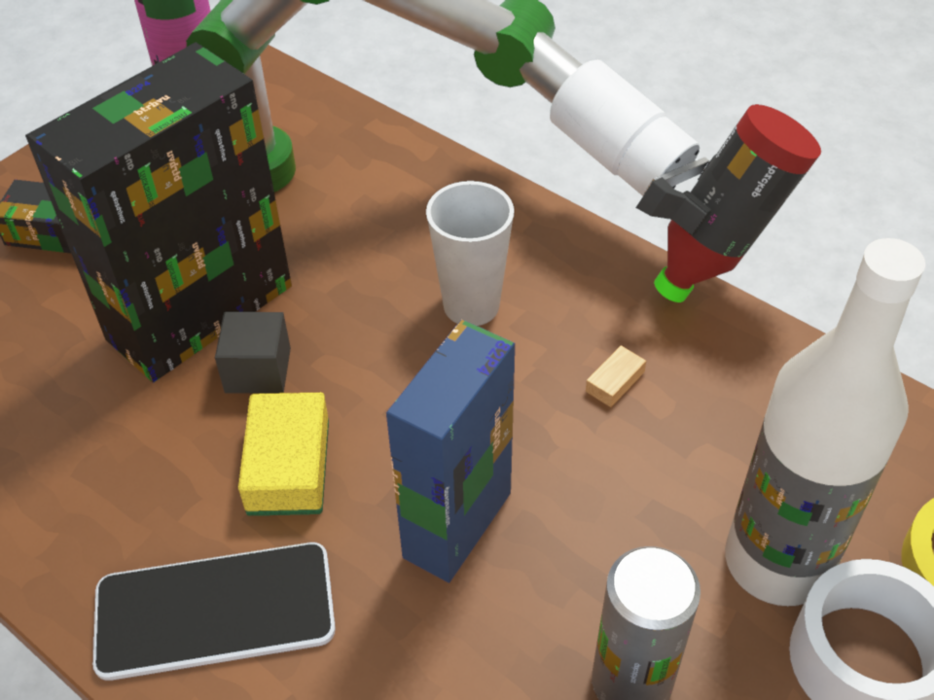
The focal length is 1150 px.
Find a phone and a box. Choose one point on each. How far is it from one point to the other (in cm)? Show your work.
Phone: at (212, 611), depth ≈ 78.5 cm
Box: at (166, 205), depth ≈ 82.8 cm
Offset in the image plane ≈ 28.5 cm
Depth offset = 82.8 − 78.5 = 4.3 cm
Distance = √(offset in the image plane² + depth offset²) = √(28.5² + 4.3²) = 28.8 cm
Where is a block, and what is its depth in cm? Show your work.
Position in the image: (615, 376)
Opposite edges: (602, 363), (628, 388)
Apparent span = √((628 − 602)² + (388 − 363)²) = 36 px
Actual span ≈ 2.9 cm
Distance = focal length × actual span / apparent span = 1150 × 2.9 / 36 = 92.6 cm
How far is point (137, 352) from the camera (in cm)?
90.3
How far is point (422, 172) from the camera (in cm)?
108.2
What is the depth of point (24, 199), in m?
1.010
